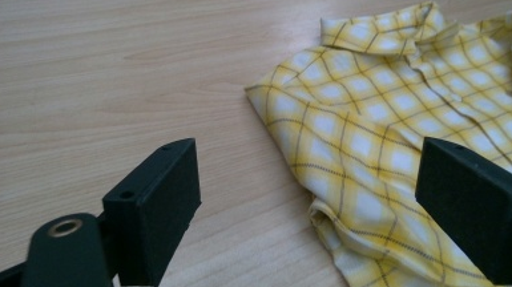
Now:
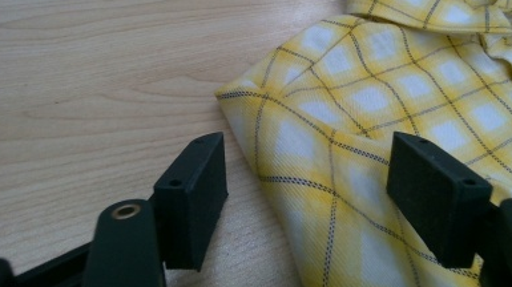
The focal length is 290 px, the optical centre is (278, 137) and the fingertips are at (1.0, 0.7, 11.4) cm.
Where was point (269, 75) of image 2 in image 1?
[273, 79]
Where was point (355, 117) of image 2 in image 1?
[320, 100]
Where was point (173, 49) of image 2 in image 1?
[218, 68]
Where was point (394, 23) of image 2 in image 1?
[348, 50]
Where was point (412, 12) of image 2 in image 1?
[359, 43]
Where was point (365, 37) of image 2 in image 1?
[329, 58]
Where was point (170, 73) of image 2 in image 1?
[218, 81]
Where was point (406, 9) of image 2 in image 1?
[355, 42]
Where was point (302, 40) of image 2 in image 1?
[292, 61]
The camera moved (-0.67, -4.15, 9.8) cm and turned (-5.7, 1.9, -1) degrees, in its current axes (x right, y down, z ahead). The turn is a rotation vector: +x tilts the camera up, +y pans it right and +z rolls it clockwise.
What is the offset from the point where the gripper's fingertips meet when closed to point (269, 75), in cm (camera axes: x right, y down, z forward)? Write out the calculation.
In image 1: (273, 79)
Lens distortion: small
Without the rotation = (273, 79) rotated by (5.7, -1.9, 1) degrees = (264, 48)
Parallax in y = 48 - 75 = -27 px
Pixels from centre = 48 - 137 = -89 px
Depth = (focal length · move down - pixels from centre · move ahead) / parallax = (290 · (-4.15) - (-89) · 9.8) / (-27) = (-1203.5 - (-872.2)) / (-27) = -331.3 / (-27) = 12.3 cm
Right of the camera = (x - centre x) · depth / focal length = (269 - 278) · 12.3 / 290 = -0.4 cm
Down from the camera = (y - centre y) · depth / focal length = (75 - 137) · 12.3 / 290 = -2.6 cm
From the fingertips = (right, down, depth) - fingertips = (-0.4, -2.6, 12.3) - (1.0, 0.7, 11.4) = (-1.4, -3.3, 0.9) cm
Between the fingers? no
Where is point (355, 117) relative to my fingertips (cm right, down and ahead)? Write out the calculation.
In image 1: (320, 100)
Lens distortion: small
Without the rotation = (320, 100) rotated by (5.7, -1.9, 1) degrees = (312, 71)
Parallax in y = 71 - 117 = -46 px
Pixels from centre = 71 - 137 = -66 px
Depth = (focal length · move down - pixels from centre · move ahead) / parallax = (290 · (-4.15) - (-66) · 9.8) / (-46) = (-1203.5 - (-646.8)) / (-46) = -556.7 / (-46) = 12.1 cm
Right of the camera = (x - centre x) · depth / focal length = (355 - 278) · 12.1 / 290 = 3.2 cm
Down from the camera = (y - centre y) · depth / focal length = (117 - 137) · 12.1 / 290 = -0.8 cm
From the fingertips = (right, down, depth) - fingertips = (3.2, -0.8, 12.1) - (1.0, 0.7, 11.4) = (2.2, -1.5, 0.7) cm
Between the fingers? maybe
